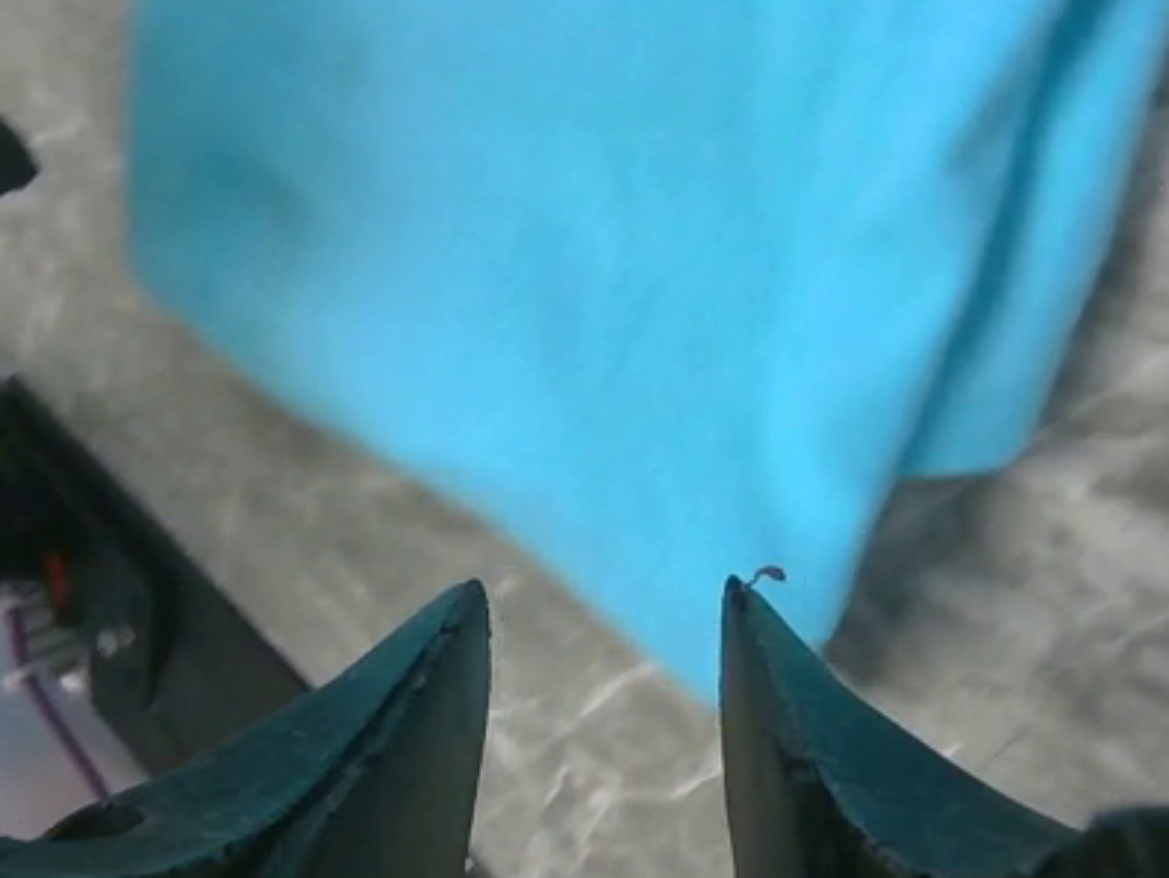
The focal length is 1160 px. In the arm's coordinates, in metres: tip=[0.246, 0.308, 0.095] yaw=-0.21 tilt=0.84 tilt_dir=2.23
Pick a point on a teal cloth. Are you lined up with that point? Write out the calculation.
Teal cloth: at (634, 142)
Going straight down, the gripper lands at: (824, 492)
Gap right in the picture ≈ -0.045 m
Gap up in the picture ≈ 0.051 m
Picture right, in the arm's axes = (cos(yaw), sin(yaw)) = (cos(-0.21), sin(-0.21)) = (0.978, -0.208)
Picture up, in the arm's axes = (-sin(yaw), cos(yaw)) = (0.208, 0.978)
Move = gap right × picture right + gap up × picture up = -0.045 × (0.978, -0.208) + 0.051 × (0.208, 0.978) = (-0.033, 0.059) m
New position = tip + move = (0.246, 0.308) + (-0.033, 0.059) = (0.213, 0.367) m
Distance to move = √((-0.033)² + 0.059²) = 0.068 m
Lined up (within 0.02 m)? 0.068 ≥ 0.02, so no
